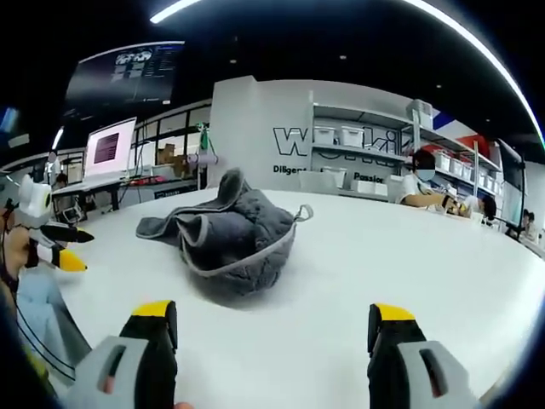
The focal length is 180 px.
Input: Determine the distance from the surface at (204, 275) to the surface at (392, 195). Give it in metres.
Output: ~1.70 metres.
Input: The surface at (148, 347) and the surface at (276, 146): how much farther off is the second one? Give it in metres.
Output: ~2.62 metres.
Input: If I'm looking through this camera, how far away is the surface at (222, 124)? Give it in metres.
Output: ~2.63 metres.
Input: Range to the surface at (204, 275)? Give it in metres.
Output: ~0.17 metres.
